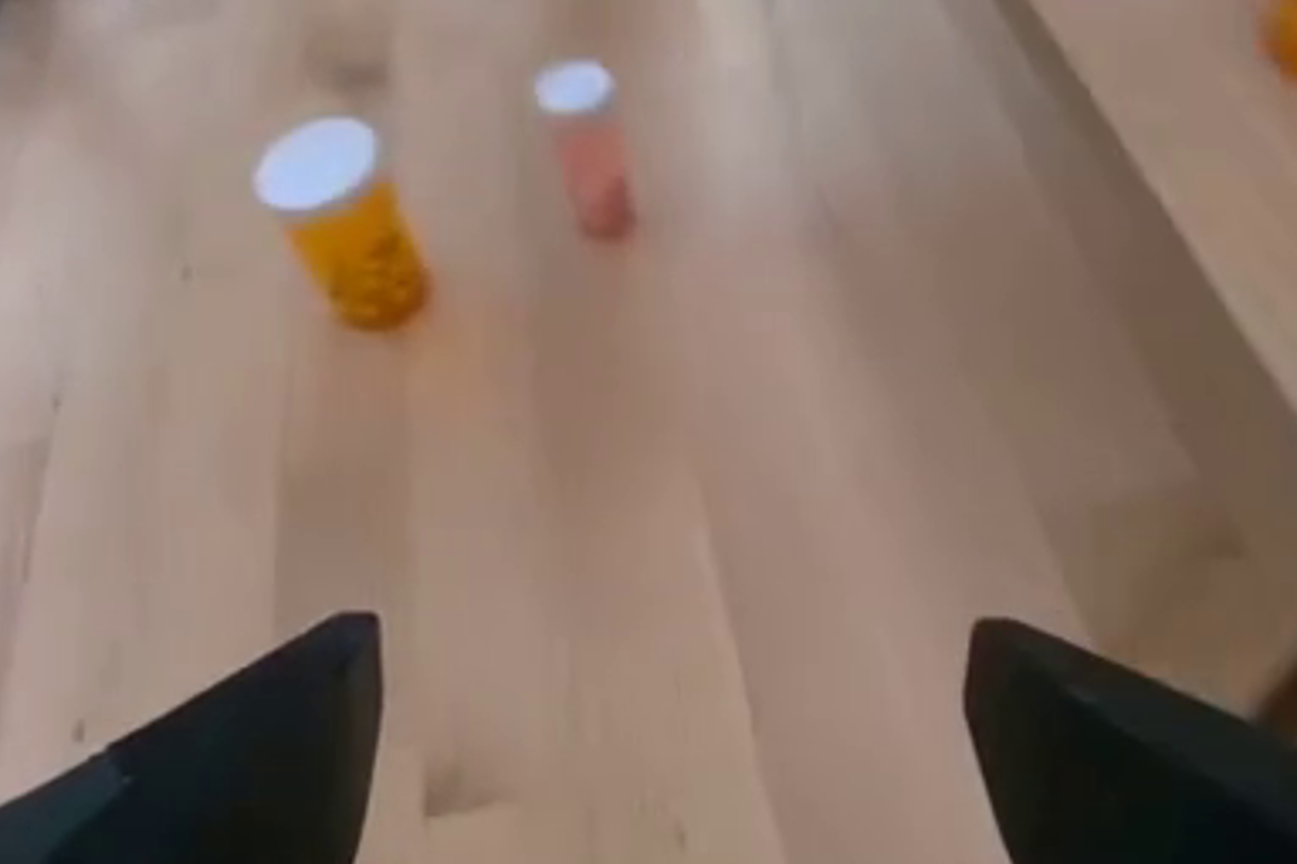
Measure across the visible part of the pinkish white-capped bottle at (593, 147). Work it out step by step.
Actual size ≈ 6.6 cm
Endpoints: (565, 61), (622, 234)
Size in pixels = sqrt((622 - 565)^2 + (234 - 61)^2) = 182 px
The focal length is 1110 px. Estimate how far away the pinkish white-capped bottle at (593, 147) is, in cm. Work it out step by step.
Distance from the camera = focal length * actual size / size in pixels = 1110 * 6.6 / 182 = 40.3 cm
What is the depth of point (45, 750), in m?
0.34
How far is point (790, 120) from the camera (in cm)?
42.7
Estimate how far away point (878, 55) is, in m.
0.44
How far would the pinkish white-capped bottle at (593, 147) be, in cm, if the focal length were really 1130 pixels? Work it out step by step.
Distance from the camera = focal length * actual size / size in pixels = 1130 * 6.6 / 182 = 41.0 cm
